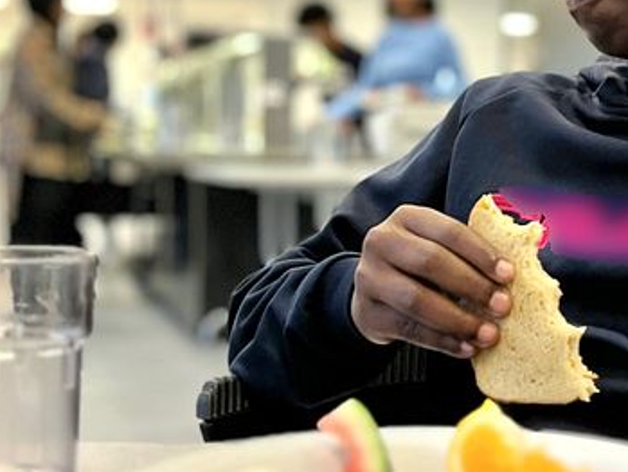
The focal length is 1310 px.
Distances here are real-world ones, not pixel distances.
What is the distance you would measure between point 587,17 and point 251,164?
4048 millimetres

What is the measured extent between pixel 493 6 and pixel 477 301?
1631 cm

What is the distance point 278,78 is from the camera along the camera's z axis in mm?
5970

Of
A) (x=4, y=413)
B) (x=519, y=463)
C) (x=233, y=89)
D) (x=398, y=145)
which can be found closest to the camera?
(x=519, y=463)

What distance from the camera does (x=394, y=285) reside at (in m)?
0.82

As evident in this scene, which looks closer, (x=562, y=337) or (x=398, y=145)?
(x=562, y=337)

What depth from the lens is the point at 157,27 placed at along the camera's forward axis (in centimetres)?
1162

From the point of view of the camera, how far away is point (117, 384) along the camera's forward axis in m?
4.56

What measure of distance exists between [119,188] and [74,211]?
0.47 metres

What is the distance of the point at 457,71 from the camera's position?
5473mm

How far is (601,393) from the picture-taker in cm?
96

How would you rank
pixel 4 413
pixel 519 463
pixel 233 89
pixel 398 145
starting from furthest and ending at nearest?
pixel 233 89, pixel 398 145, pixel 4 413, pixel 519 463

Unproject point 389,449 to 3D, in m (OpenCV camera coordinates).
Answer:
(0.04, 0.10, 0.65)

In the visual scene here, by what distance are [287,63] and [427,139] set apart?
4851 mm

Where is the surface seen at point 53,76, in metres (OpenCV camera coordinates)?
(-1.15, -0.72, 6.11)

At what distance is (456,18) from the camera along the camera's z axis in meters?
16.6

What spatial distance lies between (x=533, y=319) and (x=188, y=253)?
5366mm

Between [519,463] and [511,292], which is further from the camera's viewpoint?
[511,292]

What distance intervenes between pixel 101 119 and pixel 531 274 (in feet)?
18.0

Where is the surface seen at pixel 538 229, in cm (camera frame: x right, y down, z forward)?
(14, 0, 83)

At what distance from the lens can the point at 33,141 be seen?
20.1 feet

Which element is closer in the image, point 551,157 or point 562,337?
point 562,337

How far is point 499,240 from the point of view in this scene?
2.75 ft
